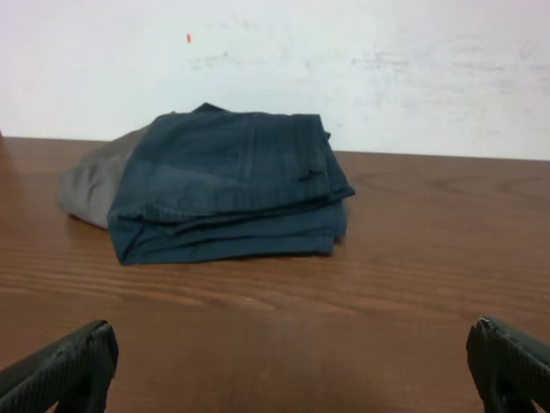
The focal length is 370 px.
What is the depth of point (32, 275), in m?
0.345
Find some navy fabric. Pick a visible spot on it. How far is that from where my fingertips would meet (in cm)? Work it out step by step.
Where the fingertips would meet: pixel (290, 339), depth ≈ 9.5 cm
Navy fabric: pixel (234, 189), depth ≈ 38.4 cm
Forward = object depth - fingertip depth = 38.4 - 9.5 = 28.9 cm
Right of the fingertips ≈ -6.0 cm
Down from the fingertips ≈ -5.2 cm
Total distance = √(forward² + right² + down²) = √(28.9² + (-6.0)² + (-5.2)²) = 30.0 cm
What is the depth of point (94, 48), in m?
0.545
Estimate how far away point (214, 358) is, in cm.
27.6
